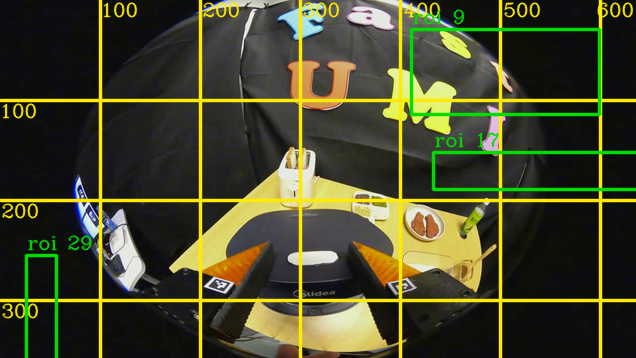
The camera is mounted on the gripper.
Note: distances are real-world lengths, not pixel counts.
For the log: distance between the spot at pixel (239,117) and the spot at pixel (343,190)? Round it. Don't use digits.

seventy-two centimetres

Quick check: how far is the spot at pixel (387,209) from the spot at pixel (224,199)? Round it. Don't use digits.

ninety-two centimetres

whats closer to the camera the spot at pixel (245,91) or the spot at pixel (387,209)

the spot at pixel (387,209)

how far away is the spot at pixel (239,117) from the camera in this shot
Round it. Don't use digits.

seventy-five centimetres

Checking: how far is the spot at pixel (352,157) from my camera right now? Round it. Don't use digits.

seventy-one centimetres

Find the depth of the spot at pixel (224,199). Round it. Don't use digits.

eighty-nine centimetres

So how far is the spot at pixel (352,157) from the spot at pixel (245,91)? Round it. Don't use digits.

seventy-two centimetres

